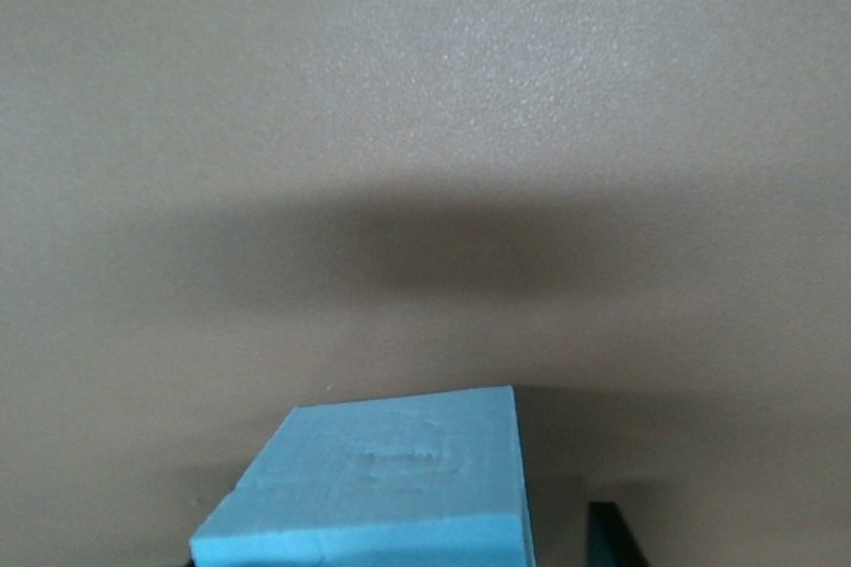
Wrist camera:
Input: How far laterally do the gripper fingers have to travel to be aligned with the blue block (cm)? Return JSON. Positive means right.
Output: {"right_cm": -0.6}
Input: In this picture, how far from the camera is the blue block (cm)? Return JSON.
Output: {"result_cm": 10.0}
